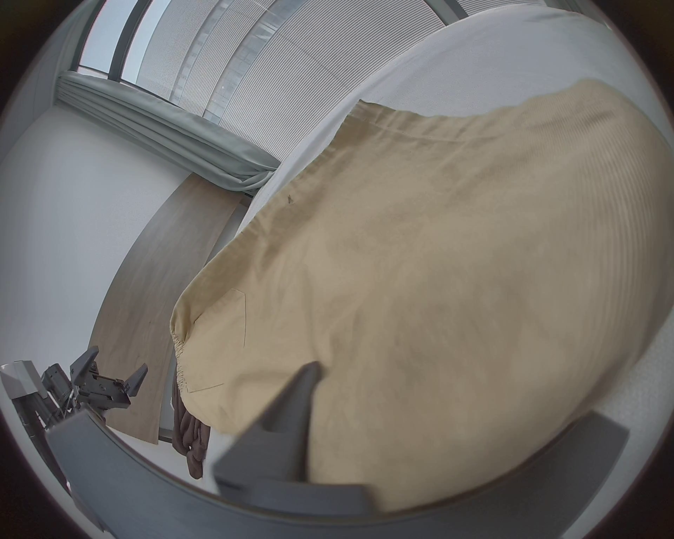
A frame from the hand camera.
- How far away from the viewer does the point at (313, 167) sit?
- 0.178 m
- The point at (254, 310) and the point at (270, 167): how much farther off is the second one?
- 0.787 m
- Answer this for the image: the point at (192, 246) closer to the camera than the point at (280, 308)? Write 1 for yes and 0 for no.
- 0
